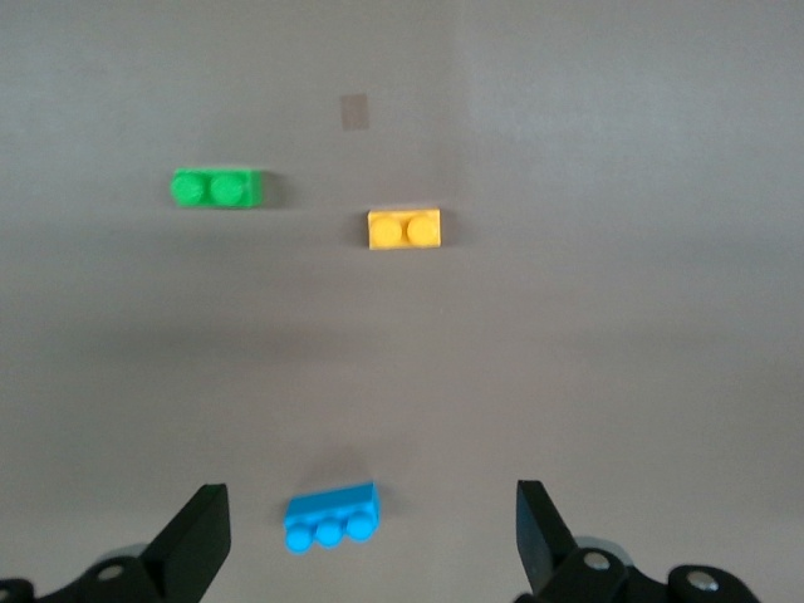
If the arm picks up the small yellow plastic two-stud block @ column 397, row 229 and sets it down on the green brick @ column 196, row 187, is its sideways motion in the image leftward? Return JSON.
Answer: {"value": "yes"}
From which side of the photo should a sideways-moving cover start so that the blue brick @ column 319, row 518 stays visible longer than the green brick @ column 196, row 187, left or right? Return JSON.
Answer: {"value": "left"}
